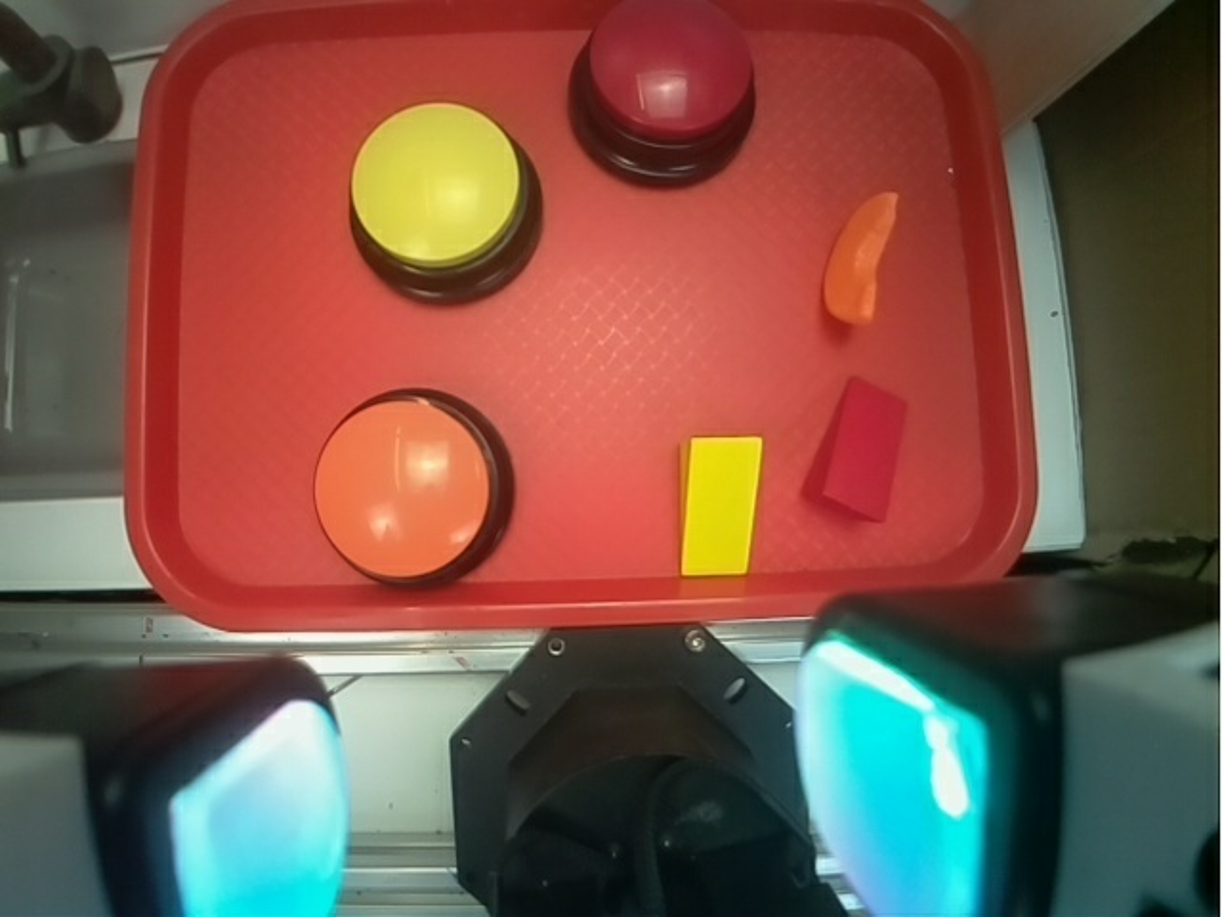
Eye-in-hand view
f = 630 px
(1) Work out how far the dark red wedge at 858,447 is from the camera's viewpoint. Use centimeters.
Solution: 28.4 centimetres
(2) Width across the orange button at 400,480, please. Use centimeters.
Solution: 6.8 centimetres
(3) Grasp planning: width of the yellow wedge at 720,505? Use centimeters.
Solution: 3.3 centimetres
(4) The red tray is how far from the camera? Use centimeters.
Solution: 29.4 centimetres
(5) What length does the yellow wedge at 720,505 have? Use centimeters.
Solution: 6.2 centimetres
